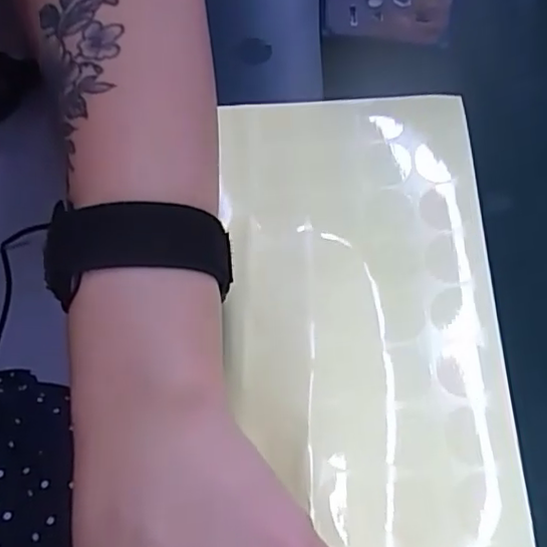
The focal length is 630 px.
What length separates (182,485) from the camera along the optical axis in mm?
185

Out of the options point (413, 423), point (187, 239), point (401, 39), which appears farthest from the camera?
point (401, 39)

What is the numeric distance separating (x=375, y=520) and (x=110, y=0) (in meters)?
0.208

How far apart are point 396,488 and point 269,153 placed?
175 millimetres

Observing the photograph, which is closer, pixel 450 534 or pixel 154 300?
pixel 154 300

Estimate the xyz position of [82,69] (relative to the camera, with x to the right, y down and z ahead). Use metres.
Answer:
(-0.062, -0.068, 0.215)

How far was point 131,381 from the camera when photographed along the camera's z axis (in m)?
0.195

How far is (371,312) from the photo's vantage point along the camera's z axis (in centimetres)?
28.3

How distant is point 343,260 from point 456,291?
2.12 inches

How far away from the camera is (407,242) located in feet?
0.978

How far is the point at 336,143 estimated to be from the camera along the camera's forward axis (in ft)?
1.065

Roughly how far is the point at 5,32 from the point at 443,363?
3.831 ft

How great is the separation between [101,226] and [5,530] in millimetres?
238

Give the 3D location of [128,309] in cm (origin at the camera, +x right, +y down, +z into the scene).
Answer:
(-4.4, 1.1, 20.1)

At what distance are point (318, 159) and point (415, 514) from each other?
175mm

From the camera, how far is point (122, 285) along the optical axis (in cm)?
20.3

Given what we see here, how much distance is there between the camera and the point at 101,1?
213 mm

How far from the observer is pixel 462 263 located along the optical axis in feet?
0.936

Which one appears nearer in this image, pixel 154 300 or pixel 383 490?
pixel 154 300

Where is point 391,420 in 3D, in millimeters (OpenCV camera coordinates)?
(50, 60, 259)

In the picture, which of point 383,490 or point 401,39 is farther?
point 401,39

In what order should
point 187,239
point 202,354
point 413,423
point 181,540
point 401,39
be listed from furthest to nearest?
point 401,39
point 413,423
point 187,239
point 202,354
point 181,540

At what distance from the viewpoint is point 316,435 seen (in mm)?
250
